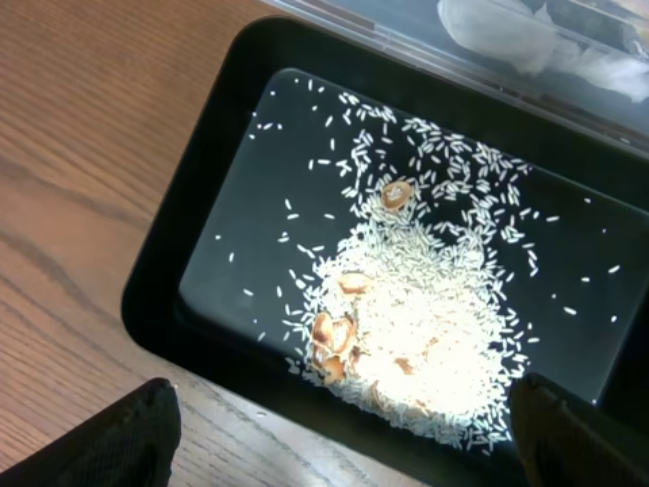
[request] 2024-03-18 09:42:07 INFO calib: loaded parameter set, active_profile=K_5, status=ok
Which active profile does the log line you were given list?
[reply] K_5
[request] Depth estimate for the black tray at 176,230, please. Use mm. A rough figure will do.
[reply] 246 millimeters.
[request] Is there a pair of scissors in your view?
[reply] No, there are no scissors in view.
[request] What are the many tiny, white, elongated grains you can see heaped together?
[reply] Grains that look like rice
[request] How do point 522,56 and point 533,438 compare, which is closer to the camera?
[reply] Point 533,438.
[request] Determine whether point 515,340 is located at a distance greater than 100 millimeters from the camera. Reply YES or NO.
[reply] YES.
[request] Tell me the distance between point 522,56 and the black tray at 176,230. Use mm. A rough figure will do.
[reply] 212 millimeters.
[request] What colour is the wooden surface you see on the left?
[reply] Brown
